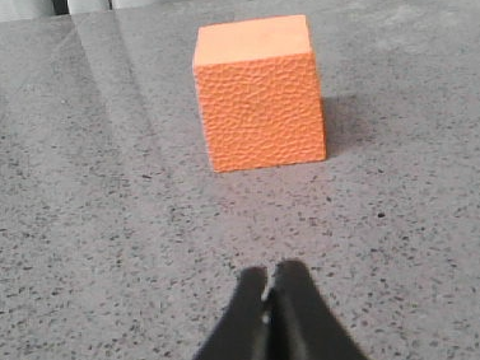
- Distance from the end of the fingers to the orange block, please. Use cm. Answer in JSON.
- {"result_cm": 18.9}
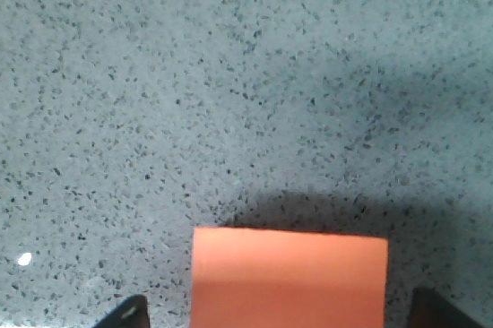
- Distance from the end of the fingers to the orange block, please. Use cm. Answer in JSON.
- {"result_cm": 1.6}
